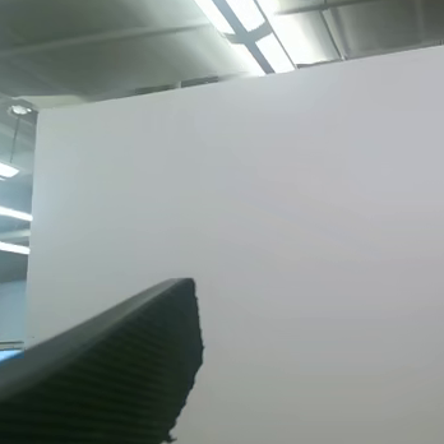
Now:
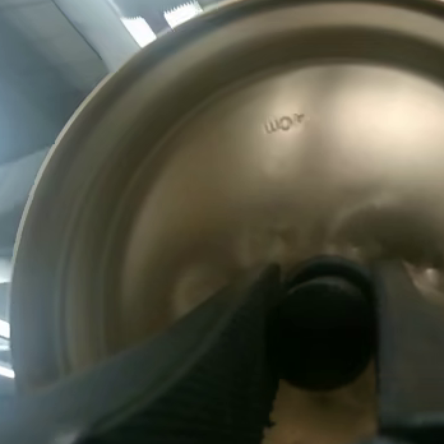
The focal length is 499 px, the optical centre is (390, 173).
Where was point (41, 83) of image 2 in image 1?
out of view
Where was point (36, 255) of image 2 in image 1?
out of view
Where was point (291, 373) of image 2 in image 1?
out of view
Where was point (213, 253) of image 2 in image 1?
out of view
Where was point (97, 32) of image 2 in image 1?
out of view
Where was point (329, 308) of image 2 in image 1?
out of view
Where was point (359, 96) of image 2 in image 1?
out of view
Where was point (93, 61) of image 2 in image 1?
out of view
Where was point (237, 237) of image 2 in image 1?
out of view
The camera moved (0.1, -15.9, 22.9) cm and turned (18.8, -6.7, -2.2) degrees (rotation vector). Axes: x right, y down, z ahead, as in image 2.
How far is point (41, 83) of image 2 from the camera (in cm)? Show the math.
Match in image 1: out of view, so can't triangulate
Estimated depth ≈ 230.1 cm
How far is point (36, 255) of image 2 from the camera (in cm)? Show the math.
Match in image 1: out of view, so can't triangulate
Estimated depth ≈ 13.5 cm
